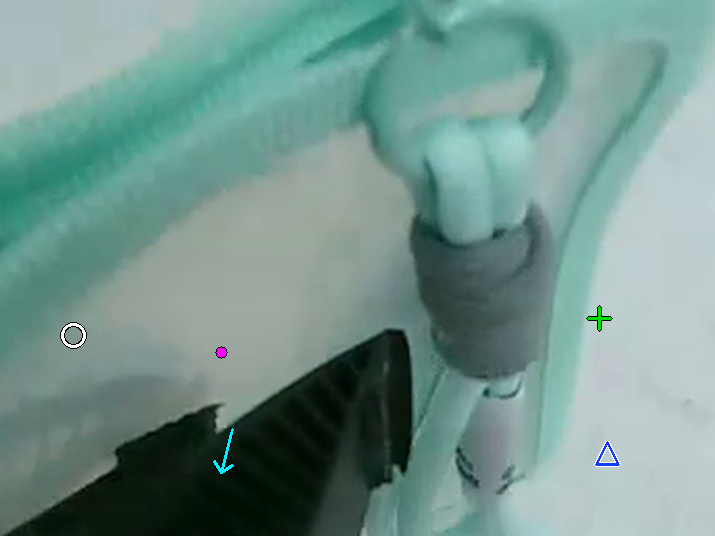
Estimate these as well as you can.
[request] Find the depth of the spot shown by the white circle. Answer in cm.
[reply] Approximately 32.3 cm
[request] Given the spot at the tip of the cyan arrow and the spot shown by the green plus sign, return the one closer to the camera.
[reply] The spot at the tip of the cyan arrow
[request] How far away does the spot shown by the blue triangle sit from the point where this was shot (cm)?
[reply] Approximately 28.4 cm
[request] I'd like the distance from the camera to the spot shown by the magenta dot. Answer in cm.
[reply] Approximately 31.4 cm
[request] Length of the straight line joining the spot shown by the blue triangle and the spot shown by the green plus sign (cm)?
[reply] Approximately 4.6 cm
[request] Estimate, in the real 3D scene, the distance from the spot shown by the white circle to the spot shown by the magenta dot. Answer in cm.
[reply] Approximately 5.0 cm
